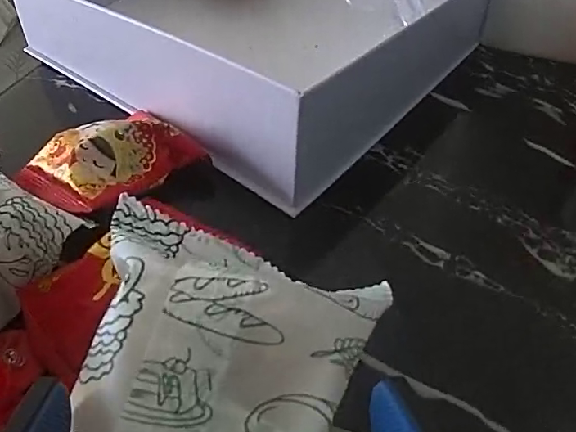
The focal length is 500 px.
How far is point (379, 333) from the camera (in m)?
0.168
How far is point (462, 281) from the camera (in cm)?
17.7
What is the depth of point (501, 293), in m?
0.171
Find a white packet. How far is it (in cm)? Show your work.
Location: (217, 369)
Opposite edges: (85, 361), (331, 423)
Size in pixels = √((331 - 85)² + (423 - 361)²) = 254 px
Real size ≈ 6.4 cm
Distance from the camera = focal length × real size / size in pixels = 500 × 6.4 / 254 = 12.6 cm
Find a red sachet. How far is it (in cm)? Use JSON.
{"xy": [99, 163], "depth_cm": 19.3}
